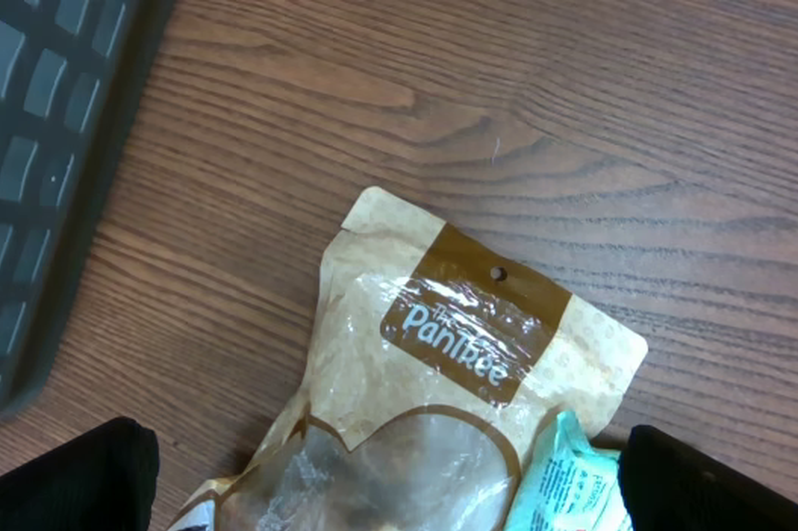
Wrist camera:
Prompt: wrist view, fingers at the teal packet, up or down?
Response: down

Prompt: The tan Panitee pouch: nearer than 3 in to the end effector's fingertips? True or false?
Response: false

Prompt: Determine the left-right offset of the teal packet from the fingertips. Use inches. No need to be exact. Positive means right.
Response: +3

